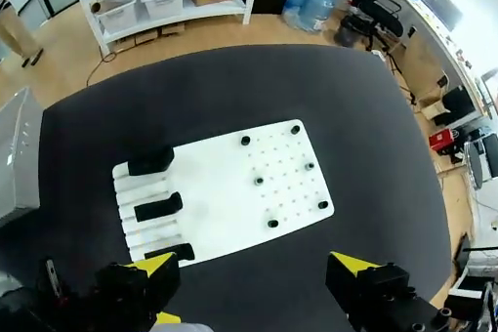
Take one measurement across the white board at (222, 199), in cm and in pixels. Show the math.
Real size ≈ 15.6 cm
Edges: (205, 139), (237, 250)
Size in pixels = √((237 − 205)² + (250 − 139)²) = 116 px
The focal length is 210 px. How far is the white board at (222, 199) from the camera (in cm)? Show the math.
Distance = focal length × real size ÷ size in pixels = 210 × 15.6 ÷ 116 = 28.2 cm
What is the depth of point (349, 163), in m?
0.326
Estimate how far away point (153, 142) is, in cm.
26.8
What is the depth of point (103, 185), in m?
0.240
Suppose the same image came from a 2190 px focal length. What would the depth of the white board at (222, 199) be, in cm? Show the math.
Distance = focal length × real size ÷ size in pixels = 2190 × 15.6 ÷ 116 = 294.5 cm
